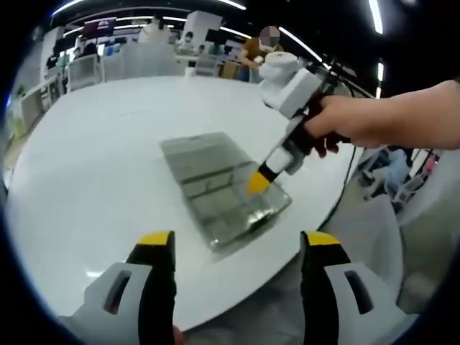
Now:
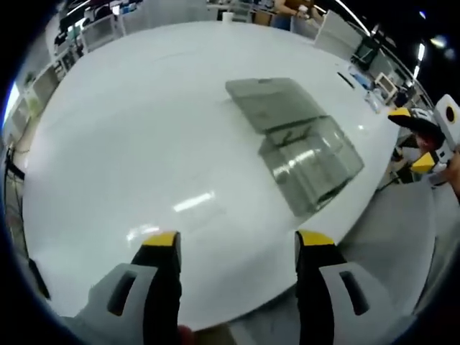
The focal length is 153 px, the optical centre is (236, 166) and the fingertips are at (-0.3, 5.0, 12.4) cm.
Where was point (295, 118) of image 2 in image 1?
[216, 168]
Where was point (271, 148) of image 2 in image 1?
[187, 198]
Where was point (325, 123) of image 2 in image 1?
[249, 169]
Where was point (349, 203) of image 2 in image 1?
[273, 240]
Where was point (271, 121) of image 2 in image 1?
[190, 173]
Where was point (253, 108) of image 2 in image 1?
[179, 163]
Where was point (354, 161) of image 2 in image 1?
[280, 199]
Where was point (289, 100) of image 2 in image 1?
[215, 153]
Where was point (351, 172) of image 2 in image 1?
[275, 209]
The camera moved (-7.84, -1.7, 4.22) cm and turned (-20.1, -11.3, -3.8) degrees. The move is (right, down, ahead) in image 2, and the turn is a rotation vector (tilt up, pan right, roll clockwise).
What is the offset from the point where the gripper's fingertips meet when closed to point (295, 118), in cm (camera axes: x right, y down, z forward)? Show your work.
In image 1: (216, 168)
Lens distortion: too large to triangulate
Depth ≈ 23.6 cm
Right of the camera ≈ 9.8 cm
Down from the camera ≈ -8.2 cm
Offset = (right, down, depth) - fingertips = (9.8, -8.2, 23.6) - (-0.3, 5.0, 12.4) = (10.1, -13.2, 11.2) cm
If I closed now, would that point be between the fingertips? no
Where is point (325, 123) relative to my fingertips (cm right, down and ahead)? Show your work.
In image 1: (249, 169)
Lens distortion: too large to triangulate
Depth ≈ 24.5 cm
Right of the camera ≈ 16.6 cm
Down from the camera ≈ -8.1 cm
Offset = (right, down, depth) - fingertips = (16.6, -8.1, 24.5) - (-0.3, 5.0, 12.4) = (16.9, -13.1, 12.1) cm
If I closed now, would that point be between the fingertips? no
